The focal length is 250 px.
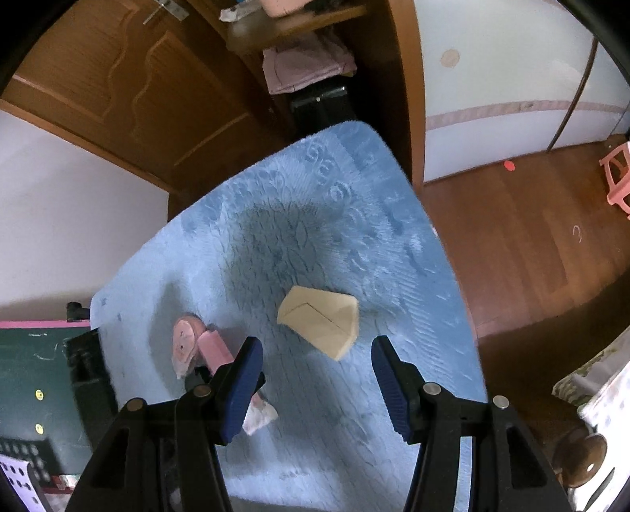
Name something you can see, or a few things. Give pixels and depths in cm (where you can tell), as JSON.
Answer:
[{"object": "beige box", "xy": [320, 327], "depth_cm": 16.1}, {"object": "wooden door", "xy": [128, 76]}, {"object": "dispenser", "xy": [185, 343], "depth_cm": 21.2}, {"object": "blanket", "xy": [354, 219], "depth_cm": 19.3}, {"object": "pink stool", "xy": [618, 176]}, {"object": "roller", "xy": [213, 351], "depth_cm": 19.3}]

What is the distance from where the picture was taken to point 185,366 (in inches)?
8.26

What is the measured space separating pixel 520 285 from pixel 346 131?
0.813 meters

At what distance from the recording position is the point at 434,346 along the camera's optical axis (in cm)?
14.9

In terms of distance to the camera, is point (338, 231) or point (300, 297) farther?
point (338, 231)

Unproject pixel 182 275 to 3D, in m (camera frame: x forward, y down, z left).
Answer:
(0.254, 0.020, 0.152)

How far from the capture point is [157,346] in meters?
0.251

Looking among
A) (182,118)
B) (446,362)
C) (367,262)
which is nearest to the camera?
(446,362)

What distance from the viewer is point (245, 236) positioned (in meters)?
0.230

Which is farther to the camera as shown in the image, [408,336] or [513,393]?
[513,393]

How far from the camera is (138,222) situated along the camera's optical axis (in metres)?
0.995

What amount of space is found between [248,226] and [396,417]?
8.08 inches

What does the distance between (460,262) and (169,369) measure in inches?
33.00

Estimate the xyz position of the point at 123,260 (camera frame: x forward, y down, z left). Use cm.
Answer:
(85.4, -0.2, 85.9)

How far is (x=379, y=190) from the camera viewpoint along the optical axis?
7.52 inches

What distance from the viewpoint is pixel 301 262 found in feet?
0.659

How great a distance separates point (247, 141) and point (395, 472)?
134.4 cm

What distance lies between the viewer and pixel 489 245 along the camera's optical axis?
2.284ft
